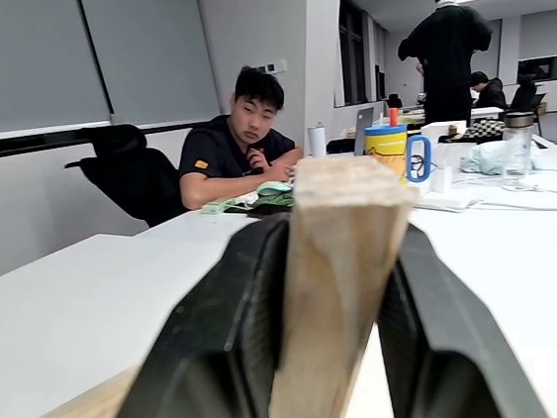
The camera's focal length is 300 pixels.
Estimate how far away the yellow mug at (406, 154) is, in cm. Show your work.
Physical size ≈ 13.4 cm
Opposite edges: (366, 154), (430, 154)
Size in pixels = 430 - 366 = 64 px
Depth = focal length · physical size / size in pixels = 300 · 13.4 / 64 = 62.8 cm
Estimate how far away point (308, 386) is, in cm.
8.2
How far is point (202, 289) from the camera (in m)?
0.060
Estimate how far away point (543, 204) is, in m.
0.591
